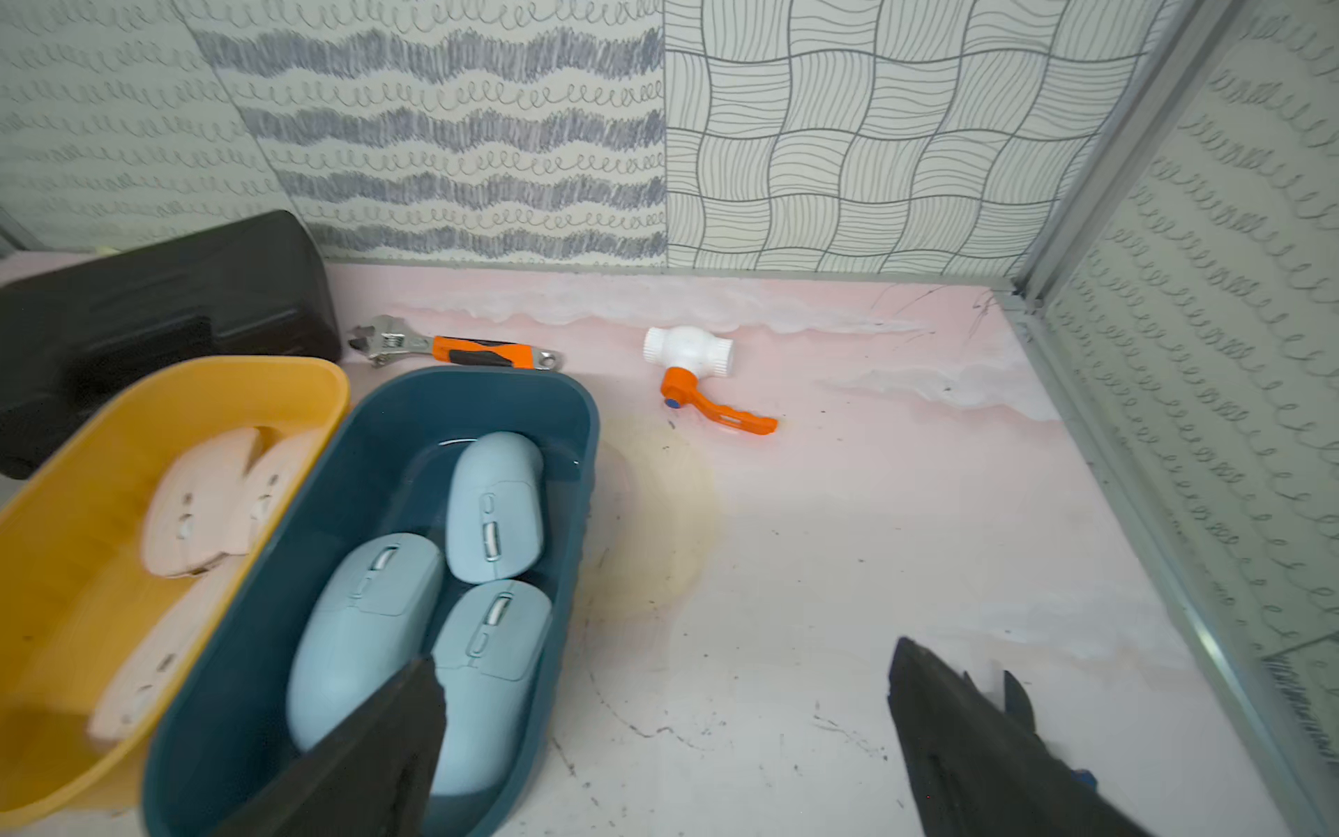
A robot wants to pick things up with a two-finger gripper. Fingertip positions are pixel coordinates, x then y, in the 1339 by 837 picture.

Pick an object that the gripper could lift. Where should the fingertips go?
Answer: [[976, 693], [1047, 697]]

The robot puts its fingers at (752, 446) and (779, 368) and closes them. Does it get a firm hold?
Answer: No

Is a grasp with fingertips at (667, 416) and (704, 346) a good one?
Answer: Yes

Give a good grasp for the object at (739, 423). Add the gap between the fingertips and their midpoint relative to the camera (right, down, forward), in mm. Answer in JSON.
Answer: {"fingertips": [[656, 407], [741, 372]], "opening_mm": 82, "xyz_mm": [32, -17, 396]}

